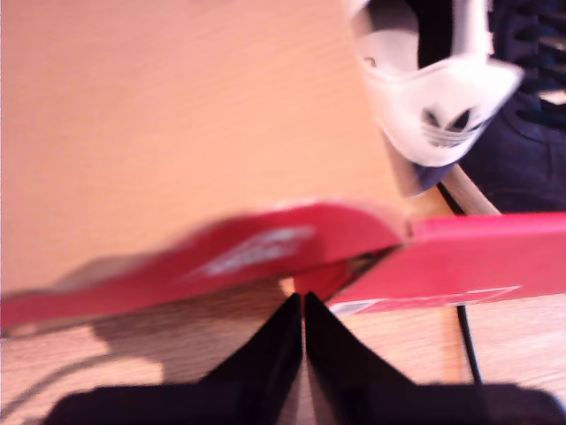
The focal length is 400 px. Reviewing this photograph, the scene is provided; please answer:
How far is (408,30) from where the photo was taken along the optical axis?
0.748 ft

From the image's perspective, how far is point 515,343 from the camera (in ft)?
0.746

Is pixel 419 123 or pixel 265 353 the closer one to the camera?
pixel 265 353

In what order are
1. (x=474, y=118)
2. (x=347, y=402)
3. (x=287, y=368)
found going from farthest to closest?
(x=474, y=118), (x=287, y=368), (x=347, y=402)

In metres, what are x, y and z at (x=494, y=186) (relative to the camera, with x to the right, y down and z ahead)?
(0.103, -0.018, 0.206)

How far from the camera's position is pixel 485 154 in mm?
206

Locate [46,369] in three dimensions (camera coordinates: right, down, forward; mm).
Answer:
(-103, 62, 167)

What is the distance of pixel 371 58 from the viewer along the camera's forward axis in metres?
0.219

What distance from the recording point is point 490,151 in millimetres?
205

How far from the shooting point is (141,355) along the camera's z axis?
178mm

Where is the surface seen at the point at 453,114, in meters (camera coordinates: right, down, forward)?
(0.055, -0.037, 0.138)

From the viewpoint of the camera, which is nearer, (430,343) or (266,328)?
(266,328)

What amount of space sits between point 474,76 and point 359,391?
11.1 cm

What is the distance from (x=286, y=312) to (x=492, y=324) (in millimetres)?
166

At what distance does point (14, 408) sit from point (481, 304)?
0.234 m

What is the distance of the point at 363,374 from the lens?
8.2 centimetres

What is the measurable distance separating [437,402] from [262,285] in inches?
6.13

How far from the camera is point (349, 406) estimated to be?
6.7cm

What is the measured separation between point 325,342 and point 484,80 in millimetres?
98

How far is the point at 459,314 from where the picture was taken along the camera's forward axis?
226 mm

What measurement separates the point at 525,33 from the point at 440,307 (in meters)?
0.152

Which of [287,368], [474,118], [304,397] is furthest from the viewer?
[304,397]

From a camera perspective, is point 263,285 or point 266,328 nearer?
point 266,328
